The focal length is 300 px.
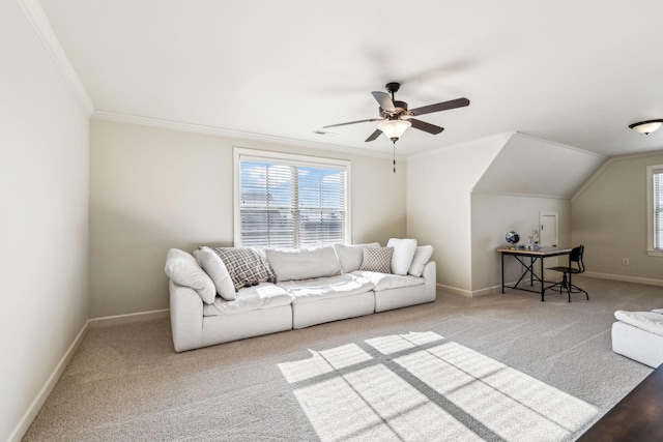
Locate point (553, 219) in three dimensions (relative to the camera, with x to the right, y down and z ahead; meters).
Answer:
(4.53, -0.02, 6.20)

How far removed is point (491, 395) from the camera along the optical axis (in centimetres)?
211

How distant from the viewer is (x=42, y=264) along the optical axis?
2076mm

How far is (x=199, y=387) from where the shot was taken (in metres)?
2.25

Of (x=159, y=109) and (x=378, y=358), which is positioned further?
(x=159, y=109)

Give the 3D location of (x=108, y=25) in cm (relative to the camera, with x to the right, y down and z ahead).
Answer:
(-141, -124, 193)

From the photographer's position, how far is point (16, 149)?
1.68 meters

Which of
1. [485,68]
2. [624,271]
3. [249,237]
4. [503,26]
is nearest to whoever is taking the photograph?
[503,26]

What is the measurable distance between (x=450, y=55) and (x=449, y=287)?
12.6ft

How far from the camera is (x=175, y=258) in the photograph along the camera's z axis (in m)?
2.94

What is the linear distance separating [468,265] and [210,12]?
180 inches

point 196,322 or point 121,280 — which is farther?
point 121,280

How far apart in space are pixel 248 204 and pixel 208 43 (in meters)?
2.50

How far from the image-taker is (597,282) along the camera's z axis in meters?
5.82

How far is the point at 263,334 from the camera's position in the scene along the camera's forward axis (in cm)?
323

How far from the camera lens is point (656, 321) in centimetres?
257

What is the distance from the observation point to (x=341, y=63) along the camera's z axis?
2.36 meters

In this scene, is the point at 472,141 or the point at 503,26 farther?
the point at 472,141

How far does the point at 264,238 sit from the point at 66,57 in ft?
9.41

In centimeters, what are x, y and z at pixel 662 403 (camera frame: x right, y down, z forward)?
(98, 54, 90)

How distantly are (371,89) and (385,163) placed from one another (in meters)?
2.89

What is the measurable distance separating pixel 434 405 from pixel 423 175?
4198 mm

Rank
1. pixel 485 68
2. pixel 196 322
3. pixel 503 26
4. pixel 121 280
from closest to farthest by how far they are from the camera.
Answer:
pixel 503 26
pixel 485 68
pixel 196 322
pixel 121 280
